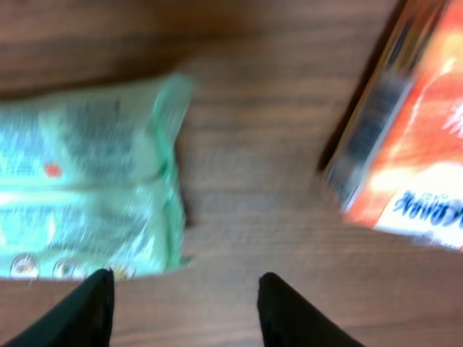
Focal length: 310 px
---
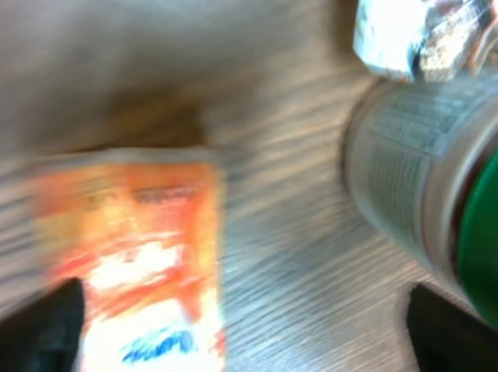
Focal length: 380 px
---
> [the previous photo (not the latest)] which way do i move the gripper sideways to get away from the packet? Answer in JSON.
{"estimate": "right"}
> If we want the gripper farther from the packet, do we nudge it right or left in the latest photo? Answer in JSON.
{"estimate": "right"}
